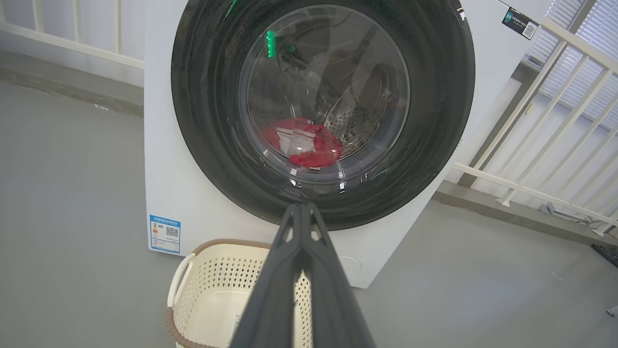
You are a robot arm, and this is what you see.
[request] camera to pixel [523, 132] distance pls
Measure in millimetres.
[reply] 1148 mm
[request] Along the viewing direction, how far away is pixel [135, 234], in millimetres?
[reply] 554 mm
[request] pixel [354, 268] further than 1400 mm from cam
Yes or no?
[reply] no
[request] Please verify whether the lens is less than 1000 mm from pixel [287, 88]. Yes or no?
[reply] yes
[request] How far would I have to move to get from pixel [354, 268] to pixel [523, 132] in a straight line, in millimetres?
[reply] 1213 mm
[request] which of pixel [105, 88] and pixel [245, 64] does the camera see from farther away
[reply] pixel [105, 88]
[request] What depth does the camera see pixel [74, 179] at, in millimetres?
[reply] 624 mm
